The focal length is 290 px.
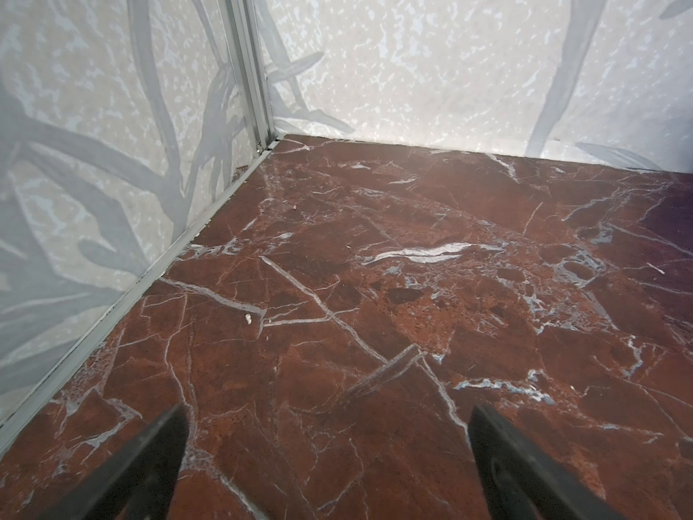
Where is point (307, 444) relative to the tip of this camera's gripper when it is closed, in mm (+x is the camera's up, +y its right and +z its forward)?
(-47, -15, 69)

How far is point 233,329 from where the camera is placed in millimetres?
212

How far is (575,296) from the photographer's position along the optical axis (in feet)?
0.756

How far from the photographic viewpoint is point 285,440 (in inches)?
6.47

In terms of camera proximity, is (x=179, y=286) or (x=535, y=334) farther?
(x=179, y=286)

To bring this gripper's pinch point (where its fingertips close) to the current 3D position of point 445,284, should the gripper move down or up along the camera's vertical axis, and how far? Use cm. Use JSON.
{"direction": "up", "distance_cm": 3.2}

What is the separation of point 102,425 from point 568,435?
27.0 cm

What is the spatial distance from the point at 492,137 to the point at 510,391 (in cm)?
32.6

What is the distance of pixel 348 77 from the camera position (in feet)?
1.294

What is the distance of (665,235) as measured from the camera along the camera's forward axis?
0.273 m

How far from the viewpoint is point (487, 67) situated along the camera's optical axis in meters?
0.352

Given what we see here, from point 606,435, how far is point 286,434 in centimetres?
17.6

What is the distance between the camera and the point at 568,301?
227 mm

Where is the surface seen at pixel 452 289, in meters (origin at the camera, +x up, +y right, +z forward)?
(-0.021, 0.082, 0.235)

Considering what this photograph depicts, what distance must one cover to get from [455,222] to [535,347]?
124 millimetres

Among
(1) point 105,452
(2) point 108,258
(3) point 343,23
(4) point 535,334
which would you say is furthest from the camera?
(3) point 343,23

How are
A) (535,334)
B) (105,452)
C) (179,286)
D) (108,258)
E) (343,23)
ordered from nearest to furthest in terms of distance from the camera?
(105,452), (535,334), (179,286), (108,258), (343,23)

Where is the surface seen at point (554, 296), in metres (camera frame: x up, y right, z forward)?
(-0.026, 0.155, 0.230)

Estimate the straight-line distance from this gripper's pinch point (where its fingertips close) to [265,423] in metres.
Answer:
0.095

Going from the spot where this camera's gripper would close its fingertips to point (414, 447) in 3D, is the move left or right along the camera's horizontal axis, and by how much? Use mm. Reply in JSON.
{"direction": "right", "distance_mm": 44}

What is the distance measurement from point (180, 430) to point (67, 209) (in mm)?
253

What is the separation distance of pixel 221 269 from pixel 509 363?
0.751 feet

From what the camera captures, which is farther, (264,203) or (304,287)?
(264,203)

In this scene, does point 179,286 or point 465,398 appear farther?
point 179,286

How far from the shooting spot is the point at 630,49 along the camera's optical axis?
0.315 metres

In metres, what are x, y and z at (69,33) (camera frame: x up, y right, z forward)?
(0.167, -0.218, 0.214)

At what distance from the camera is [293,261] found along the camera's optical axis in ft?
0.843
